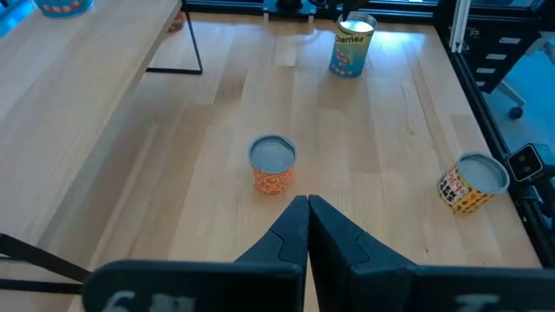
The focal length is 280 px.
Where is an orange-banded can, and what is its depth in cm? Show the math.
Pixel: (272, 150)
Opposite edges: (272, 134), (272, 193)
Size in pixels = 193 − 134 = 59 px
Actual size ≈ 8.3 cm
Distance from the camera = focal length × actual size / size in pixels = 280 × 8.3 / 59 = 39.4 cm
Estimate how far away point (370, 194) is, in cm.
41.0
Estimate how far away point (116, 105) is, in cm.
29.4
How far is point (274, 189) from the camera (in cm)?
39.6
